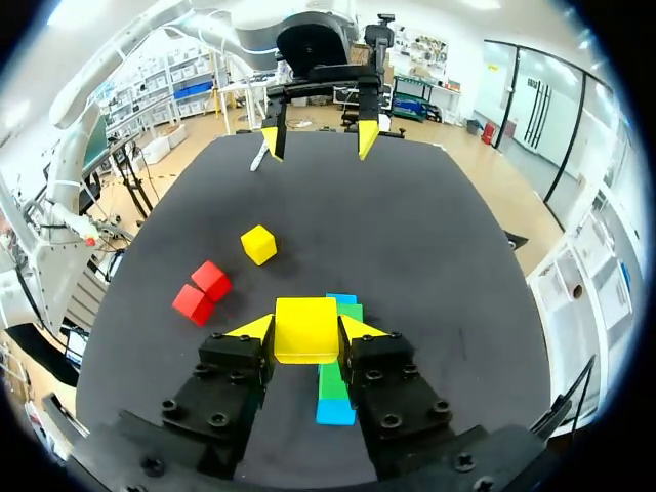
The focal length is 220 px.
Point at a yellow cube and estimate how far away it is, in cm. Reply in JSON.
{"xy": [258, 241], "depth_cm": 24.7}
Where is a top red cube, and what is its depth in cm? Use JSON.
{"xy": [208, 277], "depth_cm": 21.3}
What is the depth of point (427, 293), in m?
0.229
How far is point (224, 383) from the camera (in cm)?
5.5
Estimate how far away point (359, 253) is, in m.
0.271
